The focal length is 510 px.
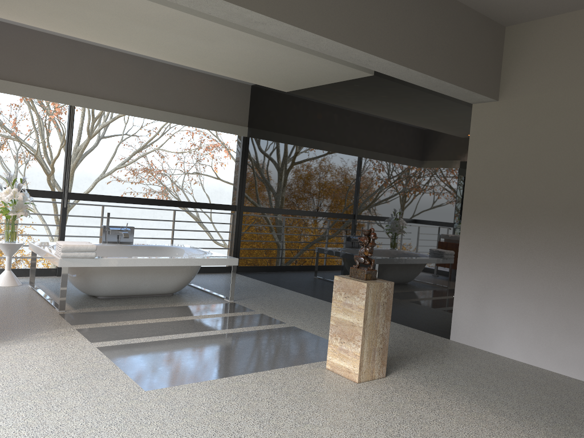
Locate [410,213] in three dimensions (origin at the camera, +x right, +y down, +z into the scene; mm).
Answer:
(1275, -4, 5422)

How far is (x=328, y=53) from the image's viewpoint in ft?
12.1

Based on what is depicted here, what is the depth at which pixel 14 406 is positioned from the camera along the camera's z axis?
2.67 meters

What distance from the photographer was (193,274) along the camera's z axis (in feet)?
19.2

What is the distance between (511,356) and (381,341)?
159 centimetres

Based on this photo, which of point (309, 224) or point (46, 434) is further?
point (309, 224)

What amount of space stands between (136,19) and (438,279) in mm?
3866

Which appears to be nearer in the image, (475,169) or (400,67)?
(400,67)

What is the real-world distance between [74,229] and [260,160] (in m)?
3.11

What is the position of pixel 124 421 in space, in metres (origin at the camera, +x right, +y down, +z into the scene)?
(-0.87, 1.07, 2.61)

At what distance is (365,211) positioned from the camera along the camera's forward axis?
5.95 m

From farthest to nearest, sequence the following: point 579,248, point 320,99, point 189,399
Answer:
point 320,99, point 579,248, point 189,399

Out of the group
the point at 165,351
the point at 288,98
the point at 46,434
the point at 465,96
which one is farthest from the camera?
the point at 288,98

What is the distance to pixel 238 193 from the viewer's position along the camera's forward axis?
804cm

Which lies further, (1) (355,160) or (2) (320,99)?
(2) (320,99)

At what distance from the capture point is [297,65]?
5820 mm

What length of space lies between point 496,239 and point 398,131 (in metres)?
1.66

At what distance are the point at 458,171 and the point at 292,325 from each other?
2230 mm

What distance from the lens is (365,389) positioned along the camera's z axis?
3.40 m

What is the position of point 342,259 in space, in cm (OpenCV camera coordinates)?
(62, 55, 620)

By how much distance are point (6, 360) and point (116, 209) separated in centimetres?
519

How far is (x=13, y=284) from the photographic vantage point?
18.5ft

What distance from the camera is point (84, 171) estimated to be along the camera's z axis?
26.2 feet
